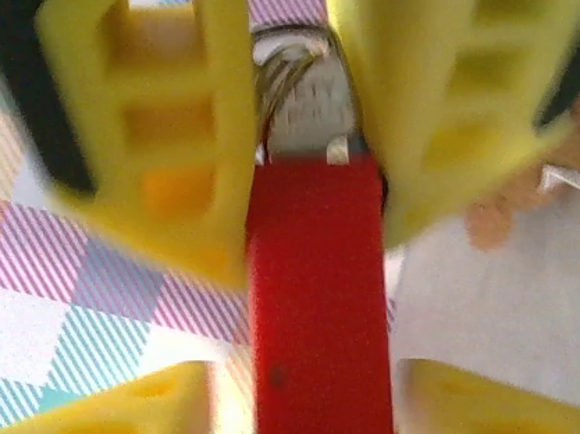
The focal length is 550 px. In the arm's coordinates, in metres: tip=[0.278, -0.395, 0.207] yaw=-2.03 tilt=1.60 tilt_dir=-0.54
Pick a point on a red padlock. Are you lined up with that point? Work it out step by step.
Red padlock: pixel (321, 322)
Going straight down, the gripper lands: right of the image
Offset right in the image ≈ 0.021 m, after correcting for the viewing angle (in raw pixels, the point is left of the landing spot)
Offset up in the image ≈ -0.011 m
Image right, in the arm's axes = (cos(yaw), sin(yaw)) = (cos(-2.03), sin(-2.03)) = (-0.443, -0.896)
Image up, in the arm's axes = (-sin(yaw), cos(yaw)) = (0.896, -0.443)
Move = offset right × image right + offset up × image up = 0.021 × (-0.443, -0.896) + (-0.011) × (0.896, -0.443) = (-0.019, -0.014) m
New position = tip + move = (0.278, -0.395) + (-0.019, -0.014) = (0.259, -0.409) m
Distance to move = √((-0.019)² + (-0.014)²) = 0.024 m
Lined up (within 0.02 m)? 0.024 ≥ 0.02, so no
